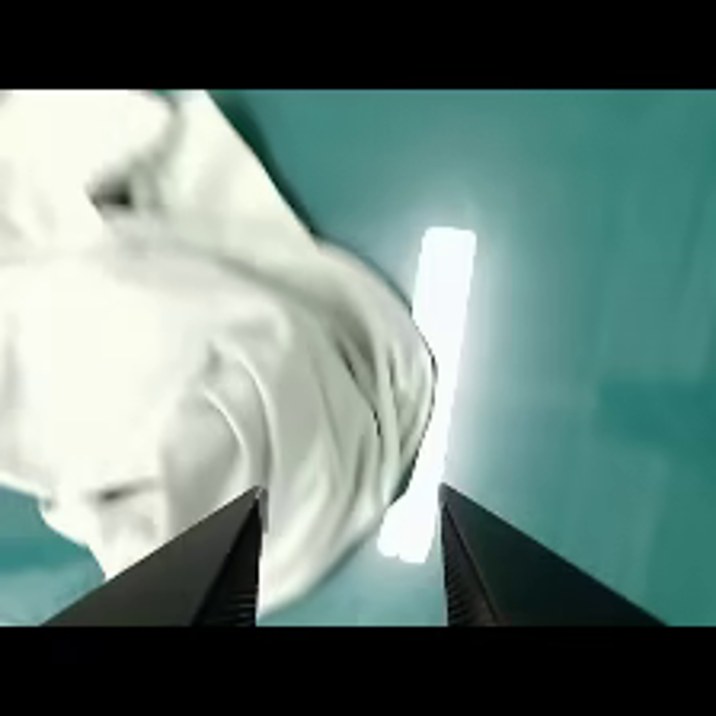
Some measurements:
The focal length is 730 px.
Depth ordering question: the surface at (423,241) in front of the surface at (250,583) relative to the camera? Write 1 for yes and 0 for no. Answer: 0
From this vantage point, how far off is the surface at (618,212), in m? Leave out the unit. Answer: 0.322
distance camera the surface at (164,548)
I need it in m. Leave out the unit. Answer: 0.133
